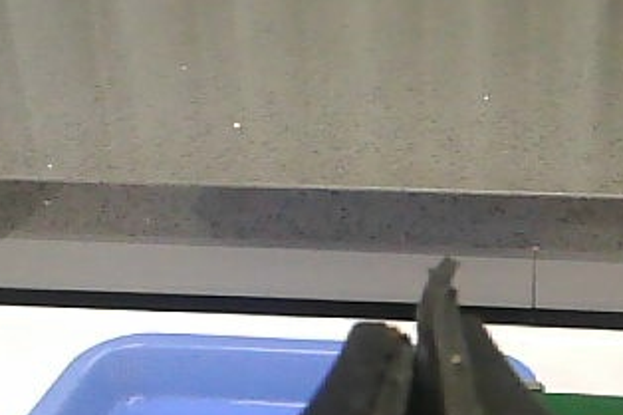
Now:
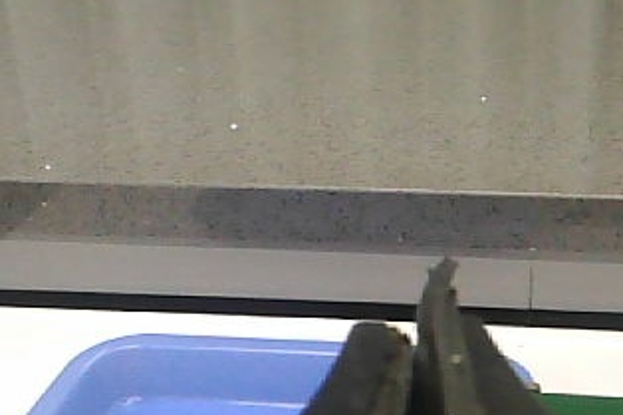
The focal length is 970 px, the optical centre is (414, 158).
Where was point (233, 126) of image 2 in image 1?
[235, 124]
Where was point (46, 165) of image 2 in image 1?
[49, 164]
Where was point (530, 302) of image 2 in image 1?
[533, 302]
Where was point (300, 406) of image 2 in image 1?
[300, 405]
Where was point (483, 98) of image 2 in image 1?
[486, 97]
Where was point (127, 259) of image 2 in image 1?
[130, 257]
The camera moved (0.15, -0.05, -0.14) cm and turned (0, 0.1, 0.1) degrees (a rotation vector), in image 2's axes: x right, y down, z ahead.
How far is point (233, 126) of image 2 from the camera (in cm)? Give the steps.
Match in image 1: (235, 124)
Lens distortion: small
With the camera's turn undone = (235, 124) rotated by (0, -0.1, -0.1) degrees = (233, 124)
Disparity in y = 124 - 126 = -2 px, too small to triangulate
Depth by eye ~ 73.1 cm
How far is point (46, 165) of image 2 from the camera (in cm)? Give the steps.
Match in image 1: (49, 164)
Lens distortion: small
With the camera's turn undone = (49, 164) rotated by (0, -0.1, -0.1) degrees = (47, 165)
Disparity in x = 47 - 46 = 1 px, too small to triangulate
Depth by eye ~ 66.0 cm
